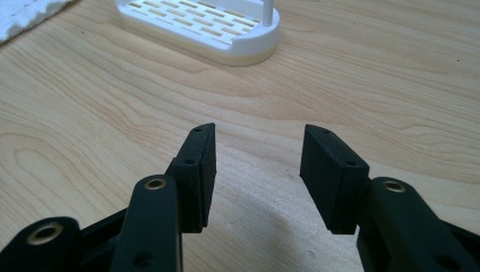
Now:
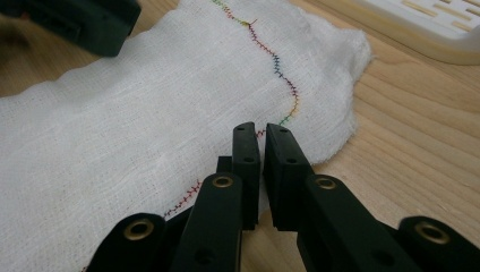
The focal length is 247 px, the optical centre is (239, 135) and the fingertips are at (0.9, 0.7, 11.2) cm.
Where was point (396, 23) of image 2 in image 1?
[194, 43]
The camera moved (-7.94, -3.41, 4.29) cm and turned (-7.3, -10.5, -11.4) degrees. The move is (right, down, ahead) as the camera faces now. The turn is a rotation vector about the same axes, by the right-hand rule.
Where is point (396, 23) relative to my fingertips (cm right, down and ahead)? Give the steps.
Match in image 1: (194, 43)
Lens distortion: small
Corrected for the turn = (194, 43) rotated by (7.3, 10.5, 11.4) degrees = (261, 3)
Disparity in x = 261 - 396 = -135 px
Pixels from centre = 261 - 239 = 22 px
Depth = (focal length * move right - pixels from centre * move ahead) / disparity = (247 * (-7.94) - 22 * 4.29) / (-135) = (-1961.18 - 94.38) / (-135) = -2055.56 / (-135) = 15.2 cm
Right of the camera ≈ 9.8 cm
Down from the camera ≈ -7.0 cm
From the fingertips = (right, down, depth) - fingertips = (9.8, -7.0, 15.2) - (0.9, 0.7, 11.2) = (8.9, -7.7, 4.0) cm
If I closed now, would that point be between the fingertips? no
